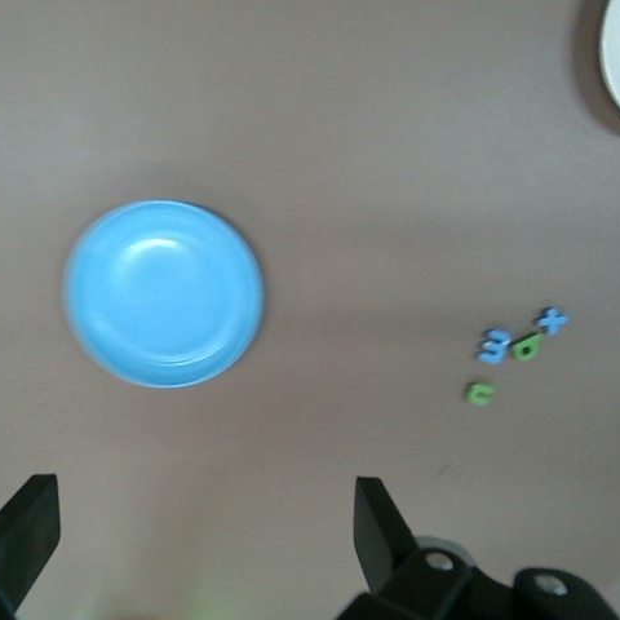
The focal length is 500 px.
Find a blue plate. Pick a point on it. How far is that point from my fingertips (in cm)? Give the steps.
Where the fingertips would meet: at (206, 504), depth ≈ 16.4 cm
Blue plate: at (164, 293), depth ≈ 54.2 cm
Forward = object depth - fingertip depth = 54.2 - 16.4 = 37.8 cm
Right of the fingertips ≈ -6.9 cm
Down from the fingertips ≈ -8.6 cm
Distance = √(forward² + right² + down²) = √(37.8² + (-6.9)² + (-8.6)²) = 39.4 cm
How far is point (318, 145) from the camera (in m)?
0.509
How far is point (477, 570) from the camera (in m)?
0.106
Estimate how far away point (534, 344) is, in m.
0.556
